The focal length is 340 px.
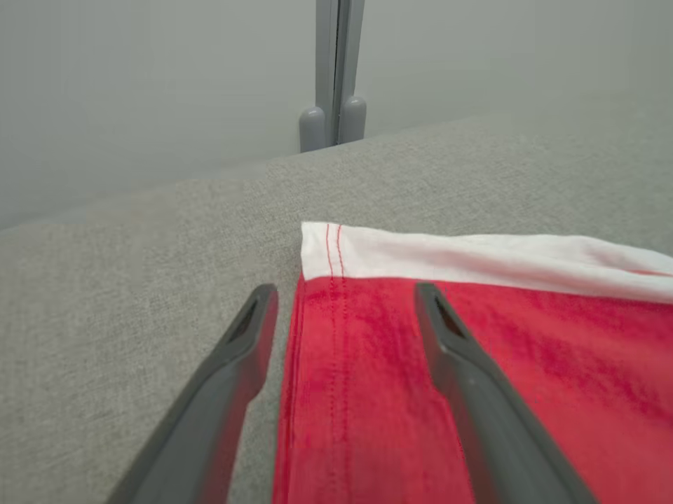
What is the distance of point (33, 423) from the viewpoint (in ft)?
0.396

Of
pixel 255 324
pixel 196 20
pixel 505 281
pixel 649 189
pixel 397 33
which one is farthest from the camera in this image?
pixel 397 33

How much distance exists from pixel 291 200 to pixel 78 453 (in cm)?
14.8

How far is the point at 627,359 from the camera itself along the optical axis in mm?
128

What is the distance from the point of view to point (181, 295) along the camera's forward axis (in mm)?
157

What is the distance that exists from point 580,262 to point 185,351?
18.0 centimetres

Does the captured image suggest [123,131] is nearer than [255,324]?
No

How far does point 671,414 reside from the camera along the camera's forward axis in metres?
0.114

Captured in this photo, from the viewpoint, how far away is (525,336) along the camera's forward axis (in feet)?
0.445

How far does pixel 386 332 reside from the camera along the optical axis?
13.9 centimetres

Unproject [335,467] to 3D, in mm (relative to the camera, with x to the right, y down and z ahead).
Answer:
(0, 70, 107)

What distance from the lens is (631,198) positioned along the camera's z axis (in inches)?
8.50

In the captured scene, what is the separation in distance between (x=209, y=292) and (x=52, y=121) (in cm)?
37.1

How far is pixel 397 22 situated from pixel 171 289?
0.476 m

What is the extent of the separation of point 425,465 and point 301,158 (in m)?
0.198

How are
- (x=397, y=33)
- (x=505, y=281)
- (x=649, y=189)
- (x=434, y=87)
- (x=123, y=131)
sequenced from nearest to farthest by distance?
1. (x=505, y=281)
2. (x=649, y=189)
3. (x=123, y=131)
4. (x=397, y=33)
5. (x=434, y=87)

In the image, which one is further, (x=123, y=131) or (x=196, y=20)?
(x=123, y=131)

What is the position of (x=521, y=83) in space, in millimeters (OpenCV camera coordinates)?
(351, -322, 641)

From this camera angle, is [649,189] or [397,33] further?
[397,33]

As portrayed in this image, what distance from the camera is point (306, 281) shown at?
153 millimetres

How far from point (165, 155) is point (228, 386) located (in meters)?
0.469

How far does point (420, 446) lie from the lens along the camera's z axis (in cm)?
11.2

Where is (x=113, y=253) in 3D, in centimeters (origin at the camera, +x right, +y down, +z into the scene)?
(-11.2, 0.1, 17.7)
